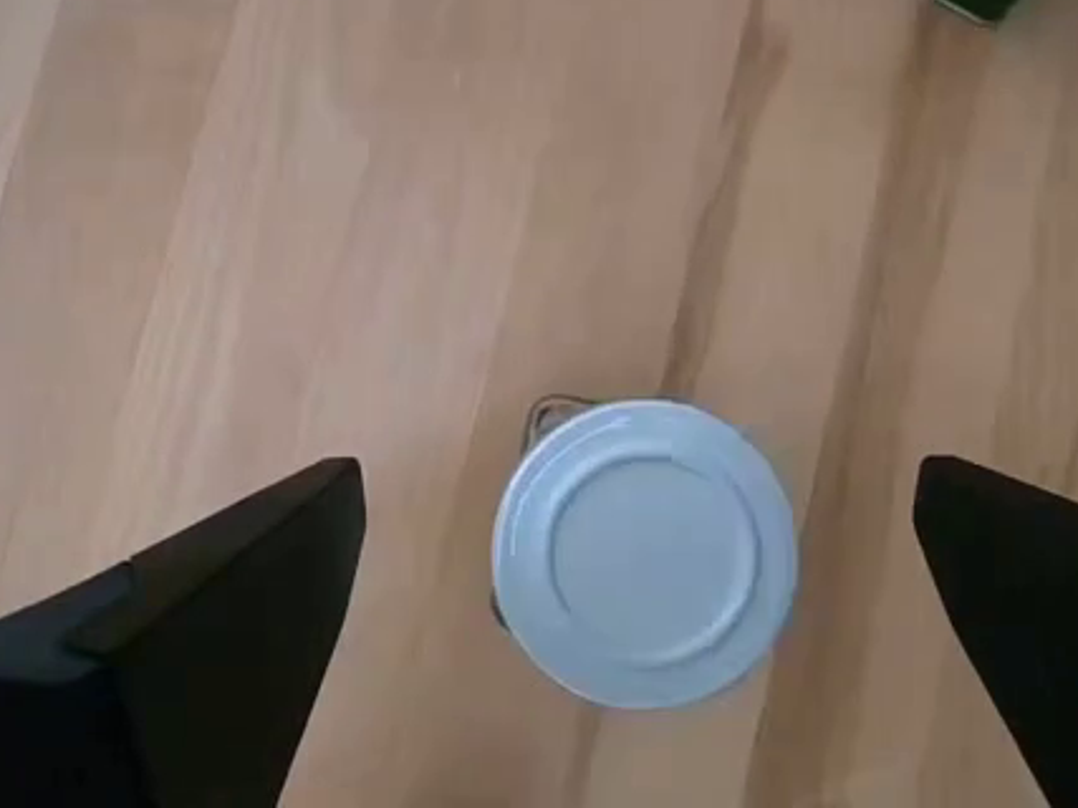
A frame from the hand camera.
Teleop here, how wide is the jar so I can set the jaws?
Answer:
~0.044m.
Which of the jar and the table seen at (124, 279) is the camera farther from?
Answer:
The table.
